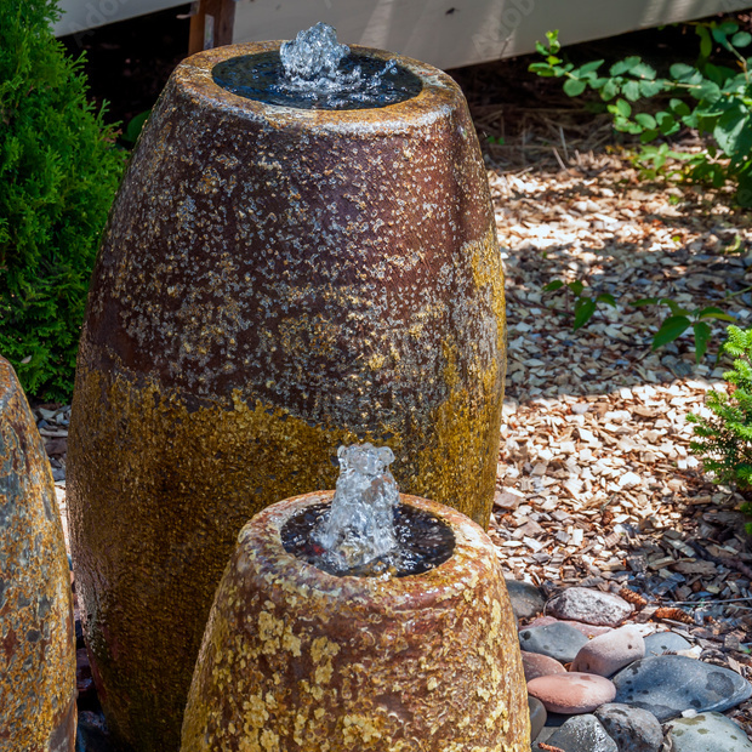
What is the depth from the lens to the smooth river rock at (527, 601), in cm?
397.5
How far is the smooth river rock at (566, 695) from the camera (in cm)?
338.3
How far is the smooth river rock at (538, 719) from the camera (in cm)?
329.5
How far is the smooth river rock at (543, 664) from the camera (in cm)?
355.8
